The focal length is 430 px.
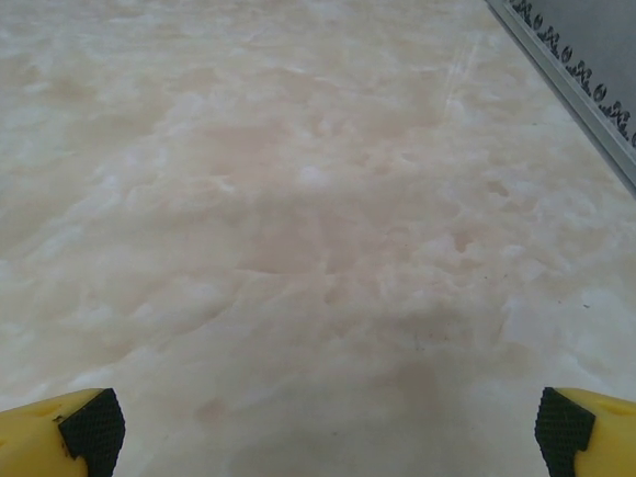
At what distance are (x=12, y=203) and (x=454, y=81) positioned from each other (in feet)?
0.956

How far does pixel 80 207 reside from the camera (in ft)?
0.771

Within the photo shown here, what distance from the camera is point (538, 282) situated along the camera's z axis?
213mm

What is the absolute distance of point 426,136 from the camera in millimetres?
276

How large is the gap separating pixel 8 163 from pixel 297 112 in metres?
0.174

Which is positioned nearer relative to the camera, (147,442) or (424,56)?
(147,442)

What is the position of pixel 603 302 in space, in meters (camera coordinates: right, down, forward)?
(0.141, 0.031, 0.207)

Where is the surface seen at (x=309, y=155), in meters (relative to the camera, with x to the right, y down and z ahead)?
(-0.005, -0.050, 0.263)

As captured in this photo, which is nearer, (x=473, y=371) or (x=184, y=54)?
(x=473, y=371)

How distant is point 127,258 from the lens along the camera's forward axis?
0.216m

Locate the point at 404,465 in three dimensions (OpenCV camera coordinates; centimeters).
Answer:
(3.3, 8.8, 16.3)

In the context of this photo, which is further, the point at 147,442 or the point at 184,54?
the point at 184,54

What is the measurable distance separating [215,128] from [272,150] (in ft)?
0.137

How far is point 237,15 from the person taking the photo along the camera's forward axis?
35.7 cm

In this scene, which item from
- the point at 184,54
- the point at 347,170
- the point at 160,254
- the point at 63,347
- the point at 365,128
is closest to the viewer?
the point at 63,347

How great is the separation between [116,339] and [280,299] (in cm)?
7.4

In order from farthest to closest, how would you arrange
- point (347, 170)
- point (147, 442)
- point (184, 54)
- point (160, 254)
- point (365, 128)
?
point (184, 54)
point (365, 128)
point (347, 170)
point (160, 254)
point (147, 442)

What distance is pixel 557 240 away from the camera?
0.229 m

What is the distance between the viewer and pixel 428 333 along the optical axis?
0.196m

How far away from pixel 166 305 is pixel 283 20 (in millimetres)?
264

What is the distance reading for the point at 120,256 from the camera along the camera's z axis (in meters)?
0.217

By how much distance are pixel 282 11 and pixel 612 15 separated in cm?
27.2

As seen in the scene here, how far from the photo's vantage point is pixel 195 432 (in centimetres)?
16.9
